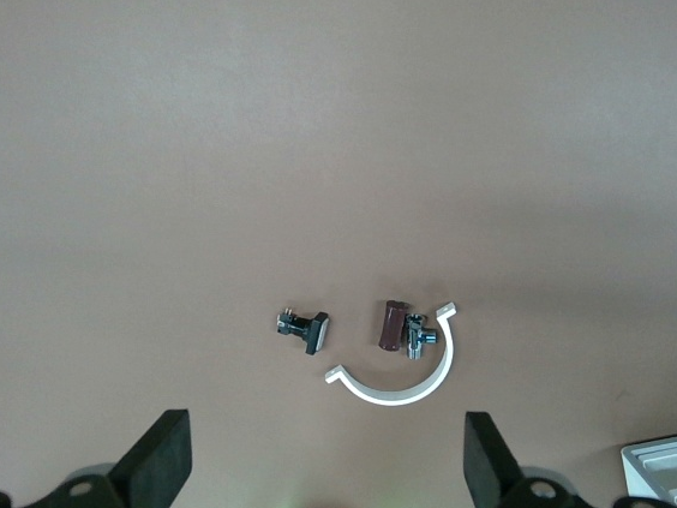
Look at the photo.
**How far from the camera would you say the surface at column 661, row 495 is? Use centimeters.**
53.9 cm

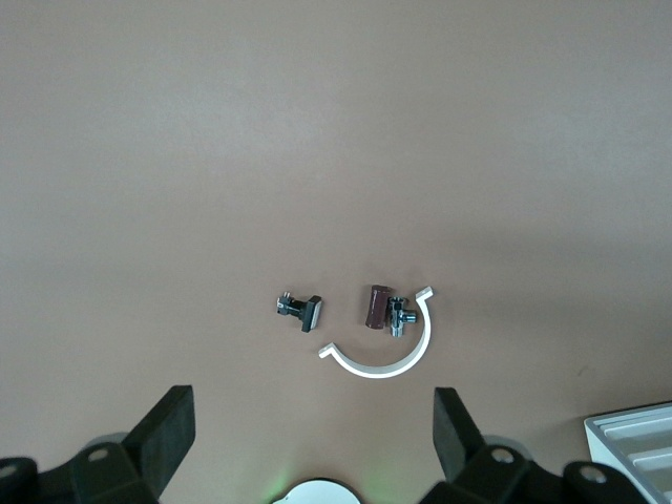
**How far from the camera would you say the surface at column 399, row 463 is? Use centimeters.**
67.8 cm

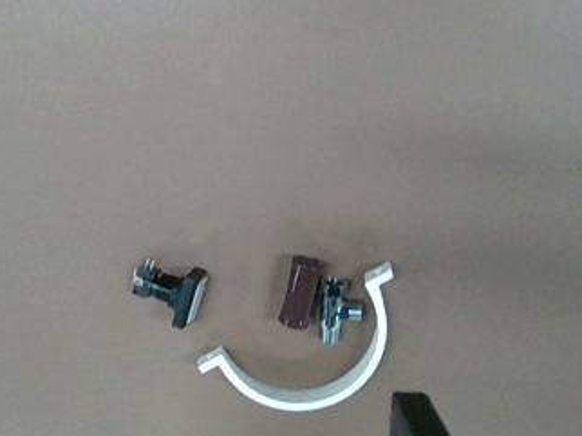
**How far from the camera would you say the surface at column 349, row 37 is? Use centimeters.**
59.5 cm

